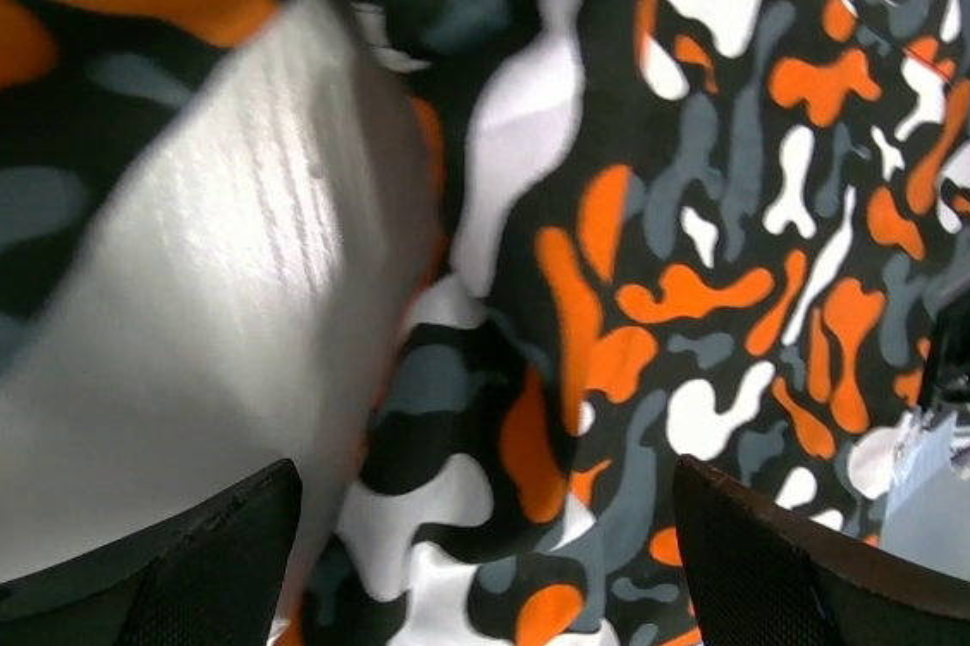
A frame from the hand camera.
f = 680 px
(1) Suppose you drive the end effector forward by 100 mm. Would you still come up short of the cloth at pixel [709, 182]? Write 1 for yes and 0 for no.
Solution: 0
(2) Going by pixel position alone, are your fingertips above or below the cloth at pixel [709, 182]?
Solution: below
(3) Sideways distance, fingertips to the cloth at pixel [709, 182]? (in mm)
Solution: 59 to the right
